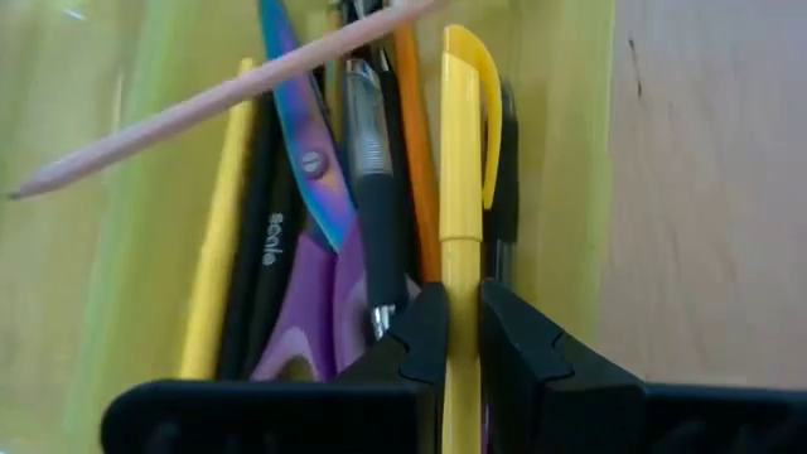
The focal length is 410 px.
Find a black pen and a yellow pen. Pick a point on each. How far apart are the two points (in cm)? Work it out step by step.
Black pen: pixel (499, 231), depth ≈ 12.9 cm
Yellow pen: pixel (217, 254), depth ≈ 14.6 cm
Offset across the image ≈ 9.8 cm
Depth offset = 14.6 − 12.9 = 1.7 cm
Total distance = √(offset across the image² + depth offset²) = √(9.8² + 1.7²) = 9.9 cm
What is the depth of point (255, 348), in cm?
13.6
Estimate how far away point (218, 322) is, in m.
0.142
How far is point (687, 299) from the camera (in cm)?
12.3
